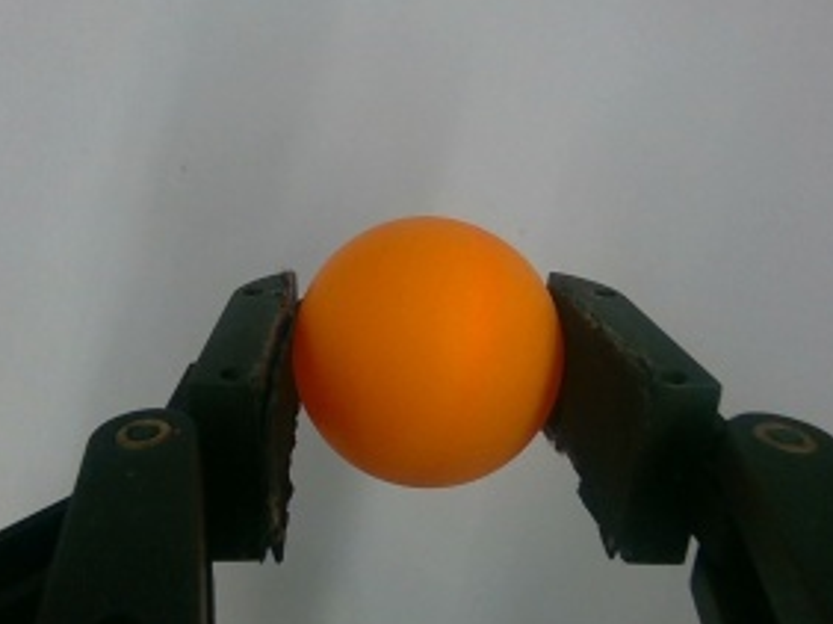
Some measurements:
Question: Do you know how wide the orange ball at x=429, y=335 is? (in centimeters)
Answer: About 3.4 centimeters

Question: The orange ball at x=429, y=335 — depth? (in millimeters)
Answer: About 75 millimeters

